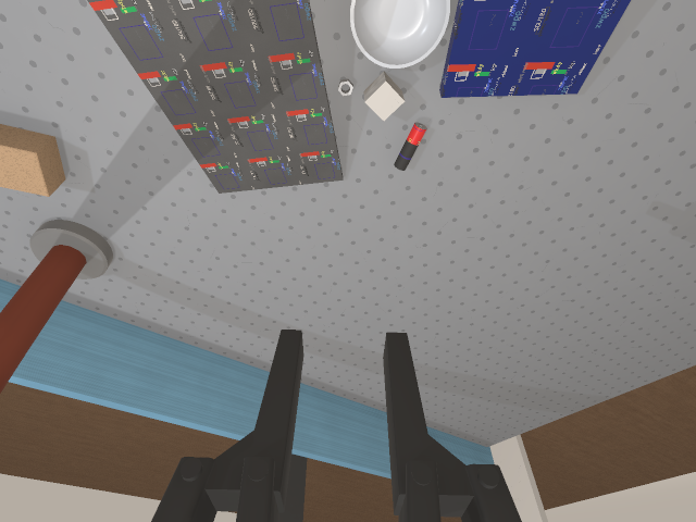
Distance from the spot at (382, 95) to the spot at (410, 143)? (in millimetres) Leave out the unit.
64
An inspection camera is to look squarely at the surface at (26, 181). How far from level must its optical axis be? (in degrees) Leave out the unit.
90
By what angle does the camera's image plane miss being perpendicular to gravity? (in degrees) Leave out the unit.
44
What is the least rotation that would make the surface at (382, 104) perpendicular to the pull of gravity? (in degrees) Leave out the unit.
0
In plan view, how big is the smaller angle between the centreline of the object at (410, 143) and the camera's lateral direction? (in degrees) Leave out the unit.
70
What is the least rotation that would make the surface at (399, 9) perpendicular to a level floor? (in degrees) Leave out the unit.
90
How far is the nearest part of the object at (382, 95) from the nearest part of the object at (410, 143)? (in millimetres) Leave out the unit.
32
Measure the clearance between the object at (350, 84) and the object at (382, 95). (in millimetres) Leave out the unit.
12
